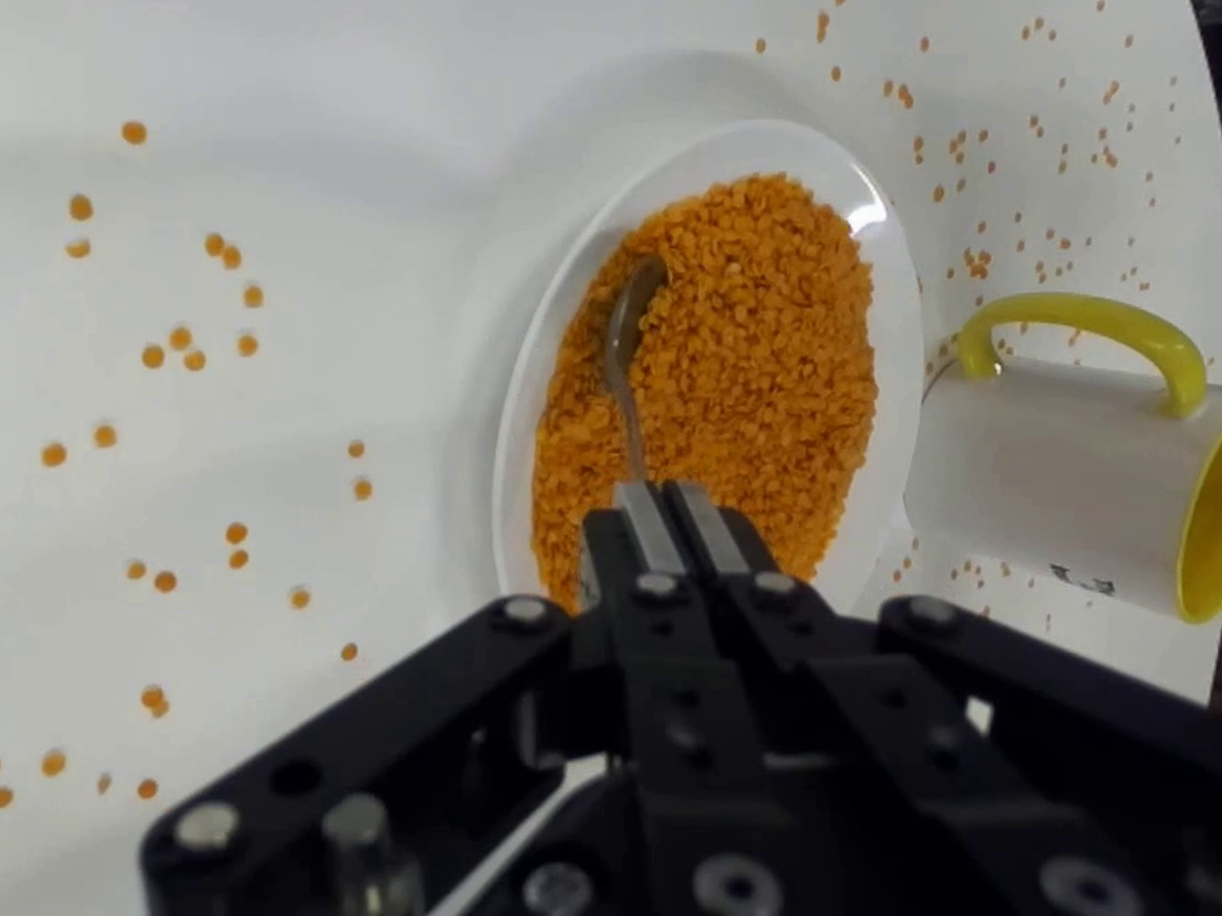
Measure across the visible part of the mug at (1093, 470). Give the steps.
Physical size ~ 9.6 cm
Endpoints: (1058, 576), (1147, 313)
Size in the image = sqrt((1147 - 1058)**2 + (576 - 313)**2) = 278 px
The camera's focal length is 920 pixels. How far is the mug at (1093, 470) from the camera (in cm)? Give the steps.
Distance = focal length * physical size / size in the image = 920 * 9.6 / 278 = 31.8 cm
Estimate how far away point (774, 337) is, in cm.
26.4
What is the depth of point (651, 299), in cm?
24.9
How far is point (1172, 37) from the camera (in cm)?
42.2
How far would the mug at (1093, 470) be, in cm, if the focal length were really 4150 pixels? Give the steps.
Distance = focal length * physical size / size in the image = 4150 * 9.6 / 278 = 143.3 cm
